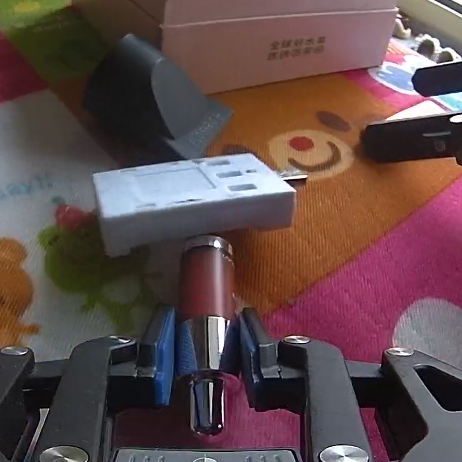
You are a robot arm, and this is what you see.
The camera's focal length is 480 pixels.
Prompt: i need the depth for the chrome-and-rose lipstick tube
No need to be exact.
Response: 134 millimeters

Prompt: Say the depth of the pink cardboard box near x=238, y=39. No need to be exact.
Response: 273 millimeters

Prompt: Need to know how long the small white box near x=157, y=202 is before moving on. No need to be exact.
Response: 74 millimeters

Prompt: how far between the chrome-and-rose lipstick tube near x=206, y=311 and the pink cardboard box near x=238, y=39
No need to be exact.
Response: 192 millimeters

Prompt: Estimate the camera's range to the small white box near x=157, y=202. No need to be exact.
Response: 173 millimeters

